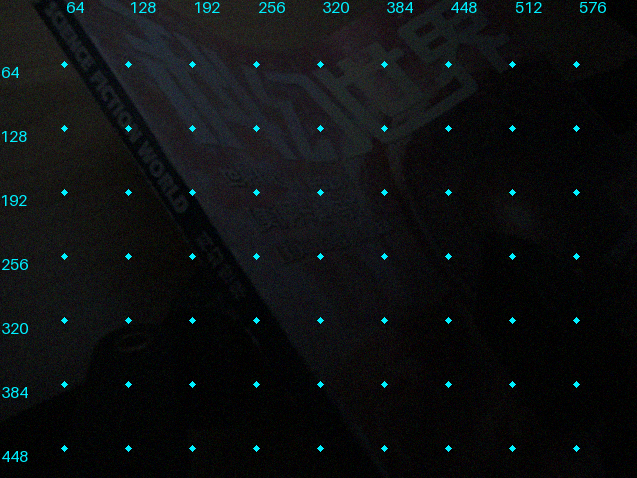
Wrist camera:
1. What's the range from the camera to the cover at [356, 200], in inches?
4.5 inches
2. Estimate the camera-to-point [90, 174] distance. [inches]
4.5 inches
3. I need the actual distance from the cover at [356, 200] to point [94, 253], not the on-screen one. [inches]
2.6 inches
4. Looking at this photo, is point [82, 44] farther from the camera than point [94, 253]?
nope
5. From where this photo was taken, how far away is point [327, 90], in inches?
6.1 inches
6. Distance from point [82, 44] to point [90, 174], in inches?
1.8 inches
